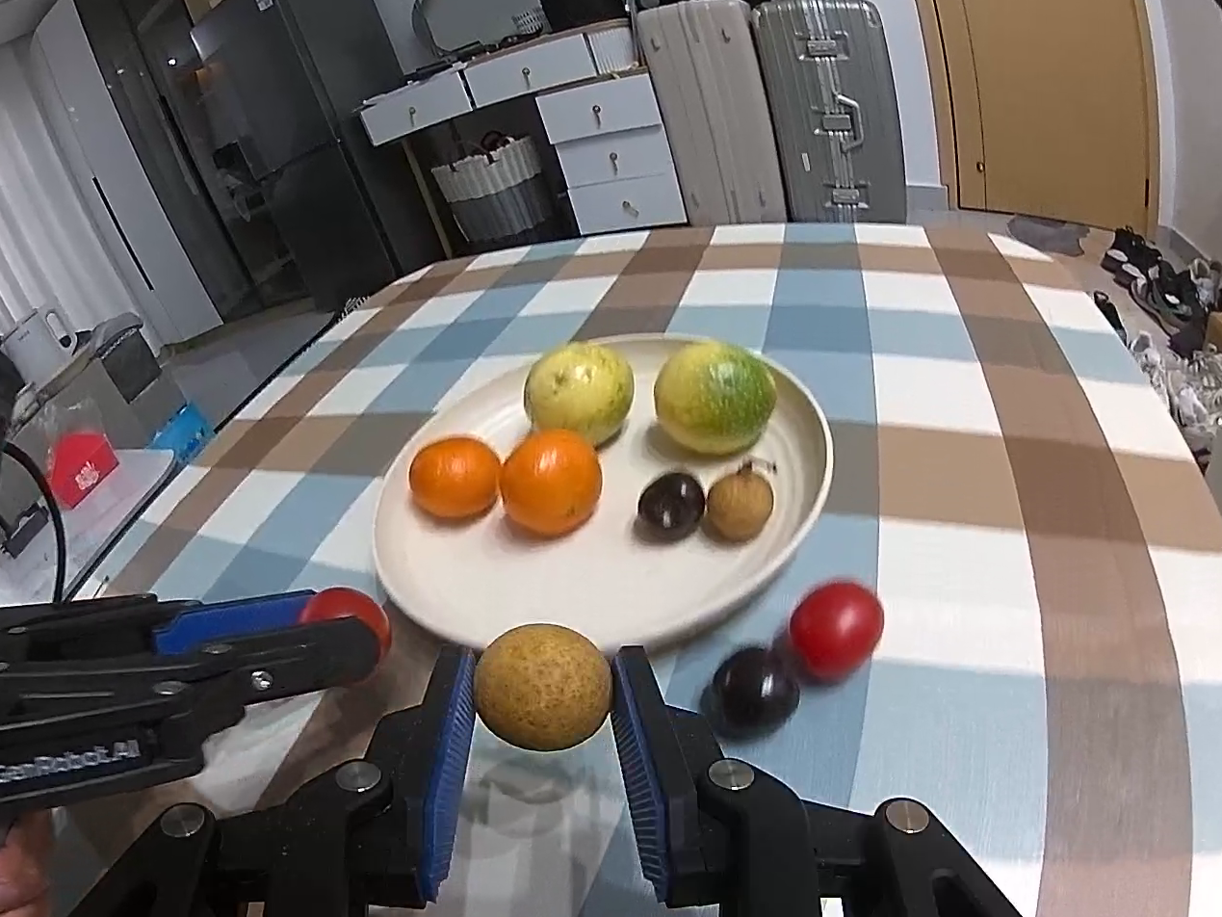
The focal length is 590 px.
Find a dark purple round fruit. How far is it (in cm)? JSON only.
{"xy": [669, 509], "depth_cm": 21.5}
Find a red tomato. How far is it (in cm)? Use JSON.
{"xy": [836, 626], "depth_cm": 15.7}
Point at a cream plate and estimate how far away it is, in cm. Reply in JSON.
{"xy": [466, 583], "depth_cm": 24.4}
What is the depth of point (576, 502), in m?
0.232
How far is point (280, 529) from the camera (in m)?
0.326
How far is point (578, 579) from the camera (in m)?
0.229
